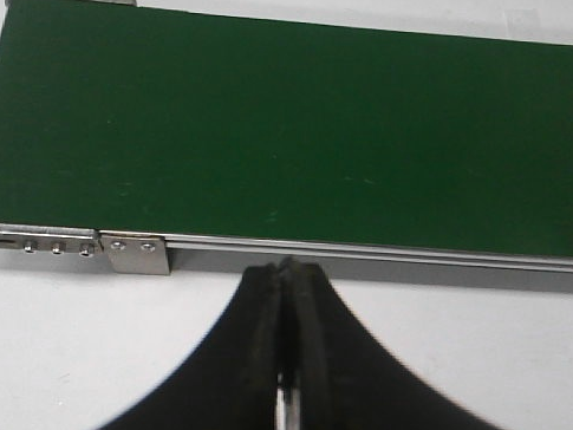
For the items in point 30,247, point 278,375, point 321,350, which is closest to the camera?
point 321,350

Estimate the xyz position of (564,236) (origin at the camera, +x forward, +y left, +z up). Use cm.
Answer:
(33.2, -15.6, -1.2)

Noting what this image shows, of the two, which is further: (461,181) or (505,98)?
(505,98)

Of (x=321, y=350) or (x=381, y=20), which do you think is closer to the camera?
(x=321, y=350)

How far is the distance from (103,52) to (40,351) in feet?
0.588

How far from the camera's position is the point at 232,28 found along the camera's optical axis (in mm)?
360

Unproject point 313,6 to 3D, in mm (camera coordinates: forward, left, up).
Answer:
(461, -22, 169)

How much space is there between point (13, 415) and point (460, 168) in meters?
0.288

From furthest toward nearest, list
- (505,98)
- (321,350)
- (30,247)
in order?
(505,98)
(30,247)
(321,350)

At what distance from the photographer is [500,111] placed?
35.9 centimetres

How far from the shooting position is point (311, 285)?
4.32 inches

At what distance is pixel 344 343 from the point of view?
3.45 inches

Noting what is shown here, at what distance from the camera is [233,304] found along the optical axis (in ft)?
0.349

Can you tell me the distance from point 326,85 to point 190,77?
8.3 centimetres

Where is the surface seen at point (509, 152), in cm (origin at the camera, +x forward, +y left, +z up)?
(34.9, -13.4, 3.7)

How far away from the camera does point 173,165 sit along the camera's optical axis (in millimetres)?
321

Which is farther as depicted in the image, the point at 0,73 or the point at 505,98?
the point at 505,98

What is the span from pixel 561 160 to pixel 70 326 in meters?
0.310

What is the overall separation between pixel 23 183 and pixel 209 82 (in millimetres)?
119

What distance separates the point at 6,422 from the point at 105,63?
209 millimetres

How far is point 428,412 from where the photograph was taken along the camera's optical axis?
2.70 inches

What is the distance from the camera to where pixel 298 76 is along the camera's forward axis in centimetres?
35.3

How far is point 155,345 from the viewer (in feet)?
1.157
